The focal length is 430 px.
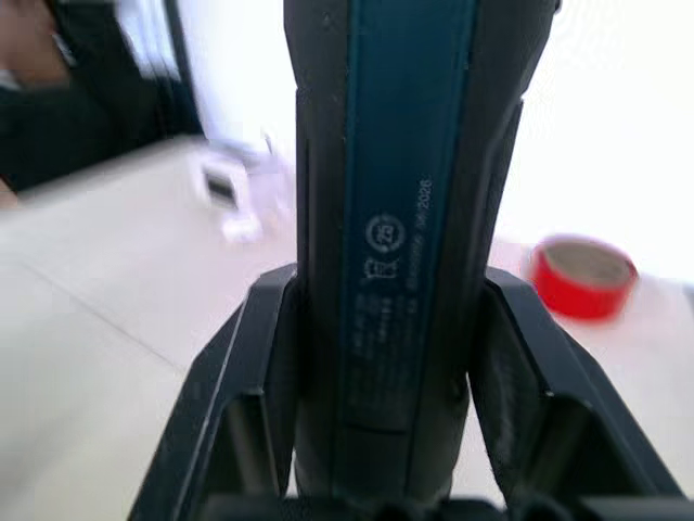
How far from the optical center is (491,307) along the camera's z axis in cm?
7.3

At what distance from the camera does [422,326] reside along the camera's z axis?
0.069 m

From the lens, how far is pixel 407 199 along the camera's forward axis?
62 millimetres

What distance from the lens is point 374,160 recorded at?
0.061 metres

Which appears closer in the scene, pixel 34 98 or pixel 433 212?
pixel 433 212

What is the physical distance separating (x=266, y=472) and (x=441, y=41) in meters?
0.066

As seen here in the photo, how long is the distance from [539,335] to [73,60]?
105.7cm

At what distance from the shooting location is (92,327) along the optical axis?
44.5cm

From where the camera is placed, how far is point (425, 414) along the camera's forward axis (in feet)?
0.254

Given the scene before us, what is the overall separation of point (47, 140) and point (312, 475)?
0.972 meters

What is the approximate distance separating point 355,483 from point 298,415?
0.69 inches

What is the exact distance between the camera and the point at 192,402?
0.190 ft

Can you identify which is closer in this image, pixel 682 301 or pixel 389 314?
pixel 389 314

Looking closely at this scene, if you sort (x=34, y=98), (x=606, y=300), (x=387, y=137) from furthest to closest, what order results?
(x=34, y=98) → (x=606, y=300) → (x=387, y=137)

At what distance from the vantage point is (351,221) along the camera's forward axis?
0.064 m

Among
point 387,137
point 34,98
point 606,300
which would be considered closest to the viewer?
point 387,137

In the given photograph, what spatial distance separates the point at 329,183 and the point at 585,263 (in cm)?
47.9

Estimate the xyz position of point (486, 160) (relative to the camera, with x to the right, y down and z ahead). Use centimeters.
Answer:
(2.1, -1.4, 6.2)

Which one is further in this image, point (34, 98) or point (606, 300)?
point (34, 98)

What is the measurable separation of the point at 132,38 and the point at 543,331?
1101 mm

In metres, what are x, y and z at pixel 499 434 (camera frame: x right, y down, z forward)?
(0.025, 0.029, 0.068)

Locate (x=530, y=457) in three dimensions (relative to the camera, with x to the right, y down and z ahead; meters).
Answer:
(0.027, 0.030, 0.061)

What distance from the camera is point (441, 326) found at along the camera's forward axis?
70 mm
